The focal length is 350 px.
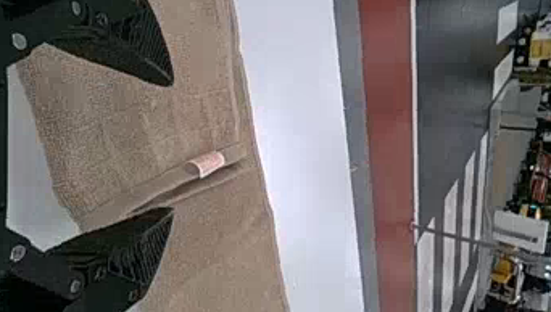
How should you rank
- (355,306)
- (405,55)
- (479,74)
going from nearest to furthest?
(355,306), (405,55), (479,74)

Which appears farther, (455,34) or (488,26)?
(488,26)

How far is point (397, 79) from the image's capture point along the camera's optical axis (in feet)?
9.230

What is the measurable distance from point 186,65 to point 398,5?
2718 mm

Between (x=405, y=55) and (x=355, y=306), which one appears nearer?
(x=355, y=306)

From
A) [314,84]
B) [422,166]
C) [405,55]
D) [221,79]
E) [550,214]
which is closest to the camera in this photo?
[221,79]

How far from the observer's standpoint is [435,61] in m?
3.358

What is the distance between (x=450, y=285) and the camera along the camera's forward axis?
493.2 centimetres

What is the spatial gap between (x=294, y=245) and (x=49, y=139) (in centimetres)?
32.2

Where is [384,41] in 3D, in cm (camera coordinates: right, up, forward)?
(81.5, 86.2, 253.0)

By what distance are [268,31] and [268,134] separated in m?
0.117

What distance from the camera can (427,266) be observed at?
394.9cm

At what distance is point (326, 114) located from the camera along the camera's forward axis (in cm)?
49.2

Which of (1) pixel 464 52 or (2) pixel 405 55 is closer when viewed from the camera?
(2) pixel 405 55

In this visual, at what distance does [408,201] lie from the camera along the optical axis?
10.660ft

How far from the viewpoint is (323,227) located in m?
0.530

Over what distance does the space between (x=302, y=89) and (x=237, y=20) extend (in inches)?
5.00

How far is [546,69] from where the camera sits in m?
6.906

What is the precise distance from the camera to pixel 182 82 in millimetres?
315

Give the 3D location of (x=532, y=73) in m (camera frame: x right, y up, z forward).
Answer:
(5.462, 1.762, 6.936)

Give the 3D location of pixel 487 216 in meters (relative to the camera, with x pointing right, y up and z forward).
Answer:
(4.122, -1.178, 6.501)

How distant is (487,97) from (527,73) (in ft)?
8.612

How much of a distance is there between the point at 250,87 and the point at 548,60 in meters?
8.887
